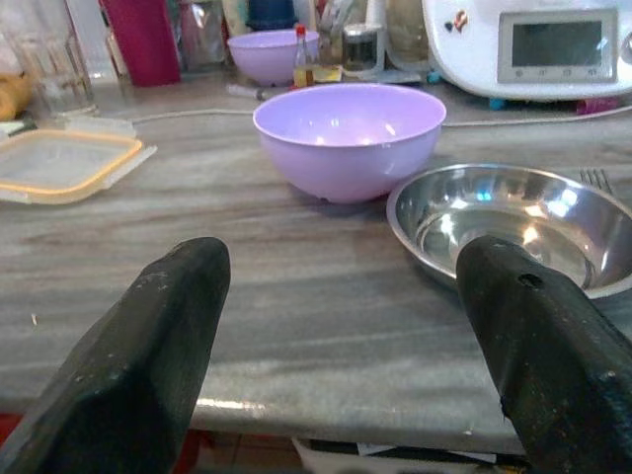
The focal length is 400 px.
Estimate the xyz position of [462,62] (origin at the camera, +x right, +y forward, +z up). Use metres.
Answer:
(0.162, 0.448, 0.196)

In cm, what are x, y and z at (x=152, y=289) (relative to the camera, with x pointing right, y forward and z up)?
(-2.9, 6.9, -0.9)

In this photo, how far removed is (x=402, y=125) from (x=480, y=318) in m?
0.254

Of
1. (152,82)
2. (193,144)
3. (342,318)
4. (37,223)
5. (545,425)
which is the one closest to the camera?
(545,425)

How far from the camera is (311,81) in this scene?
51.8cm

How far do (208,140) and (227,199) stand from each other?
0.138m

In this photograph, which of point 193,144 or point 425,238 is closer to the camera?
point 425,238

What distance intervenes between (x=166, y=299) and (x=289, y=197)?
0.248 meters

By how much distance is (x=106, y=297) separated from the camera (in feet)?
0.749

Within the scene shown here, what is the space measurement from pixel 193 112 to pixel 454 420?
0.461m

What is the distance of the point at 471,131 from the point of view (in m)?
0.410

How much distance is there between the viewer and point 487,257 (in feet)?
0.283

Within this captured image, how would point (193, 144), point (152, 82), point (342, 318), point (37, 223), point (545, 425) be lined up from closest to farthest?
1. point (545, 425)
2. point (342, 318)
3. point (37, 223)
4. point (193, 144)
5. point (152, 82)

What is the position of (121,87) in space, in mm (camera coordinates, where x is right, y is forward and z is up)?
(-316, 637, 240)

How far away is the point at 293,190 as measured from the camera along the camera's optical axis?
0.322 meters

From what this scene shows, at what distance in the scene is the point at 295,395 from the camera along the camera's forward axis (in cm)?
17.1

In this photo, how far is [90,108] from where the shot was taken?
0.511m

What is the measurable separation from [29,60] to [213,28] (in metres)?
0.290

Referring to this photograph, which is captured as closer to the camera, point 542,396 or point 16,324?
point 542,396

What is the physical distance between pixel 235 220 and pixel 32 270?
13.1cm

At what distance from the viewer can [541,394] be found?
0.067 metres

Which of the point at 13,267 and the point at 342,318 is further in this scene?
the point at 13,267

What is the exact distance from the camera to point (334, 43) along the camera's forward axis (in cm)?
62.7
